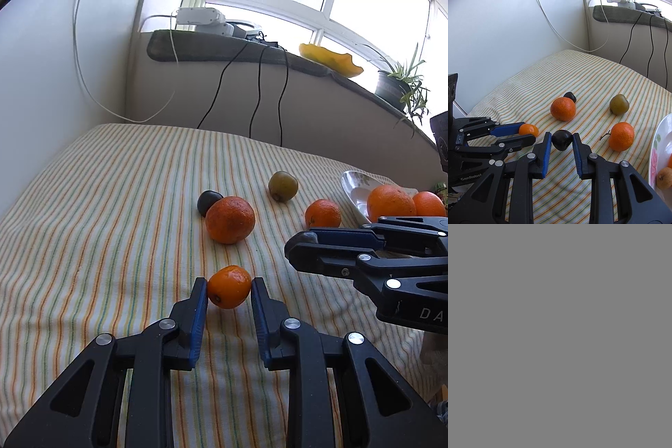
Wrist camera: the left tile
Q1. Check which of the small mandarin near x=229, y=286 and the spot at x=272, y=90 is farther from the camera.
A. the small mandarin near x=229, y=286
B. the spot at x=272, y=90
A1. B. the spot at x=272, y=90

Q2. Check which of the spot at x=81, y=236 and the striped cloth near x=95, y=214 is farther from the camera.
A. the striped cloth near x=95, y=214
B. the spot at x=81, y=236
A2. A. the striped cloth near x=95, y=214

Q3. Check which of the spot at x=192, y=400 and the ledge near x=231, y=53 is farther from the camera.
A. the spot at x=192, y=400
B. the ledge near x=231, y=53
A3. B. the ledge near x=231, y=53

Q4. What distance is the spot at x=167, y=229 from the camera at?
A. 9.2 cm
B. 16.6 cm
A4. B. 16.6 cm

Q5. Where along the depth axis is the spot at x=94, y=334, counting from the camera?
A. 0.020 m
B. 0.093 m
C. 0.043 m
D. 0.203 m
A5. B. 0.093 m

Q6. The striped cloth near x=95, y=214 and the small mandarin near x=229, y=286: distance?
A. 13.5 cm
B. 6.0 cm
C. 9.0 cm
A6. A. 13.5 cm

